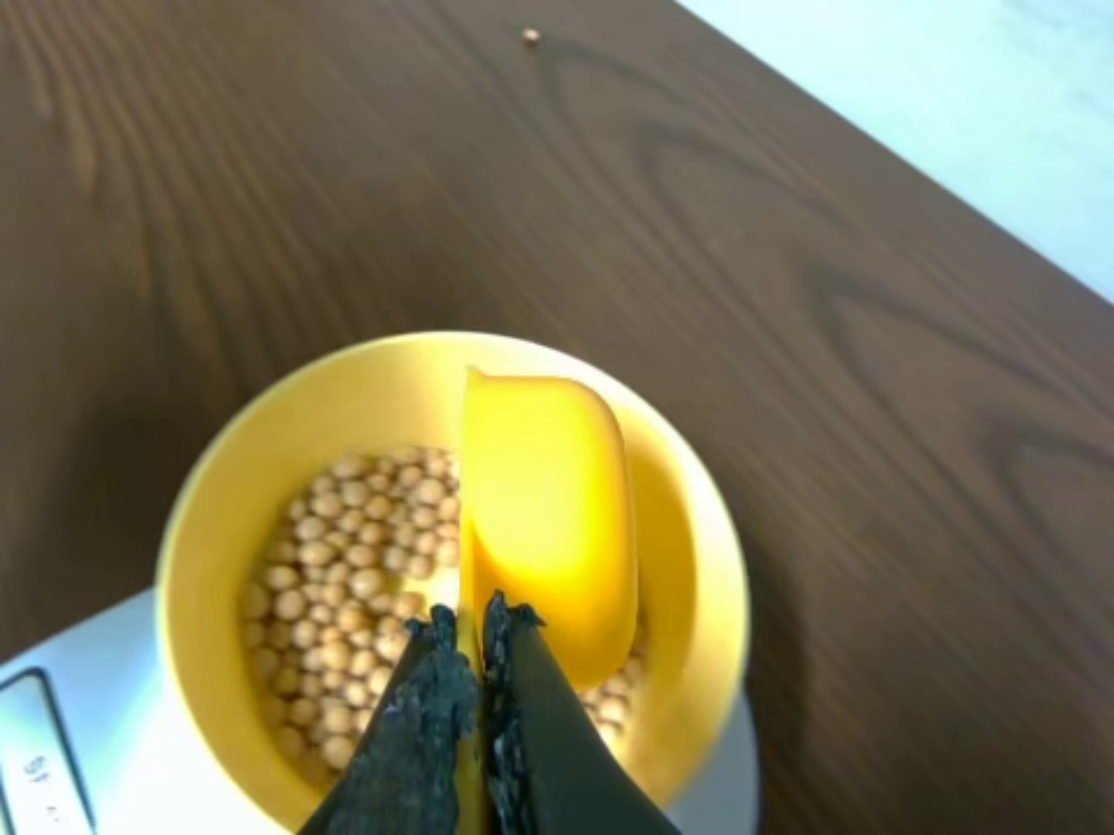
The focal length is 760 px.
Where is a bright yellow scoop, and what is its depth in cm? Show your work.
Pixel: (544, 499)
Endpoints: (464, 531), (633, 528)
Apparent size = √((633 − 464)² + (531 − 528)²) = 169 px
Actual size ≈ 2.8 cm
Distance = focal length × actual size / apparent size = 760 × 2.8 / 169 = 12.6 cm
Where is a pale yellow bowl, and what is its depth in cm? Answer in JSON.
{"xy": [370, 402], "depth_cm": 18.4}
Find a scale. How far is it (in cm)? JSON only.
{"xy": [59, 750], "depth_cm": 18.5}
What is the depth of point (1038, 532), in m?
0.259
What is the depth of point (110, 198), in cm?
32.8
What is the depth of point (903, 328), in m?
0.309
